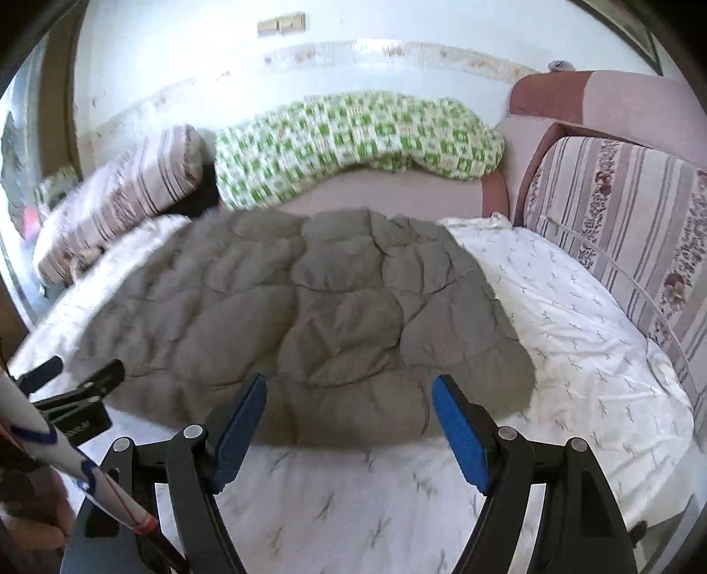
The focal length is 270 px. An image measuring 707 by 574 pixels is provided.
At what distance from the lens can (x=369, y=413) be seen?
182mm

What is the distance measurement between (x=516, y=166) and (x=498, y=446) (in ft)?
2.669

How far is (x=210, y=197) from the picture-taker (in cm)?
70.6

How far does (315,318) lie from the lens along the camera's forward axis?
0.749 feet

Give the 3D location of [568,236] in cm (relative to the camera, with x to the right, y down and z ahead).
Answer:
(50.5, -15.5, 45.9)

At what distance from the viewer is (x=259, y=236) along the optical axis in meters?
0.323

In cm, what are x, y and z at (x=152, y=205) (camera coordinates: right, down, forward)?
(-58.9, -29.4, 61.5)

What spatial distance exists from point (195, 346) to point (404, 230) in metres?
0.293

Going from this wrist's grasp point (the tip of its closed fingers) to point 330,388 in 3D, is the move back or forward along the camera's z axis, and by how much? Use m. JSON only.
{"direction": "forward", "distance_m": 0.060}

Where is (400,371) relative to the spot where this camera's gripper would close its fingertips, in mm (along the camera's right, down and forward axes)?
(37, 14, 68)

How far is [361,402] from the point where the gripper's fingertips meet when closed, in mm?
65

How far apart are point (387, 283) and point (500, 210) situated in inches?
22.63

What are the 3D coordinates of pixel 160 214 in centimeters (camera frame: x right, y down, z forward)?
(-58.7, -27.7, 65.8)

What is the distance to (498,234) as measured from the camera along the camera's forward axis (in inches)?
22.35

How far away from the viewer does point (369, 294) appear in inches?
9.98

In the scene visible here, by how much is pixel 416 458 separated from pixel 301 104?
74.2 centimetres

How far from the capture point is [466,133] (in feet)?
1.737

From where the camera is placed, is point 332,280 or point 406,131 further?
point 406,131

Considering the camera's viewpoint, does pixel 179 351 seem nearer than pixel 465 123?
Yes

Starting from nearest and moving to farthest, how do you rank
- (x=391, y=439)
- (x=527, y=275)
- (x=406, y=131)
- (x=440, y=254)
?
1. (x=391, y=439)
2. (x=440, y=254)
3. (x=527, y=275)
4. (x=406, y=131)

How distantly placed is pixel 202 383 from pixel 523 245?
64.7 cm

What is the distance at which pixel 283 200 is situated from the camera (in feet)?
2.007

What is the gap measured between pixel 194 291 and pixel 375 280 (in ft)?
0.616

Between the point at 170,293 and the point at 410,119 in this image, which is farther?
the point at 410,119

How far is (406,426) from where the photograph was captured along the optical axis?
184 millimetres

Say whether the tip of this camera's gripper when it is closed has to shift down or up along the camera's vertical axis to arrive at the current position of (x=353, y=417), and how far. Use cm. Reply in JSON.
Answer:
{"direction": "down", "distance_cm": 4.4}

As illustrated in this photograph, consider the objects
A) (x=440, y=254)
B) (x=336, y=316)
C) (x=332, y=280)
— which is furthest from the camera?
(x=440, y=254)
